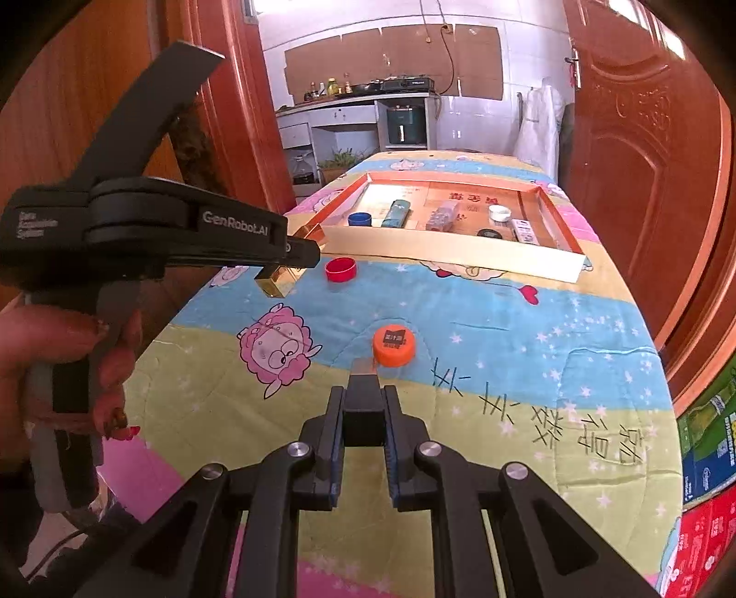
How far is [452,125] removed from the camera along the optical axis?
168.3 centimetres

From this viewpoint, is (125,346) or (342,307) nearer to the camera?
(125,346)

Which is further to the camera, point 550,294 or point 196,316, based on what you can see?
point 196,316

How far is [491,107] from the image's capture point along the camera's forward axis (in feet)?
4.858

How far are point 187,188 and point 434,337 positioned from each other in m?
0.180

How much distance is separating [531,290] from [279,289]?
215mm

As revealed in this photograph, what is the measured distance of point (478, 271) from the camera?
0.835ft

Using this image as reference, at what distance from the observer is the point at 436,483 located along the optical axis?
0.217 feet

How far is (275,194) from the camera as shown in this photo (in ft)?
1.398

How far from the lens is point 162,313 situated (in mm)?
284

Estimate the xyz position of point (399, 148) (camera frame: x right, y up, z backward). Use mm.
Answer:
(240, 1188, -1677)

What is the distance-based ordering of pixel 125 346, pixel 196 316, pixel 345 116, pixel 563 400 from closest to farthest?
pixel 125 346
pixel 563 400
pixel 196 316
pixel 345 116

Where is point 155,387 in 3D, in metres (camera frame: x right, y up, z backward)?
(-0.188, -0.059, -0.197)

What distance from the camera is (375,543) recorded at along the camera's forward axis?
109 millimetres

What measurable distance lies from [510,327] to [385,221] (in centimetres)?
19.7

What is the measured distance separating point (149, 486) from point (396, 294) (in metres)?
0.256

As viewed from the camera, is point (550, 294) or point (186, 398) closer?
point (186, 398)

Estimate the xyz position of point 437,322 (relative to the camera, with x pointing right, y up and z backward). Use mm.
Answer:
(56, -1, -214)

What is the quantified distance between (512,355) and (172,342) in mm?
306

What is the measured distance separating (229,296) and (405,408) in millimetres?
218

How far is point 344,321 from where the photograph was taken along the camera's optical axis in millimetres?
228

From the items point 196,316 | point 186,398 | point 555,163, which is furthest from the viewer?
point 555,163

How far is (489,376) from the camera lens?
0.173 m
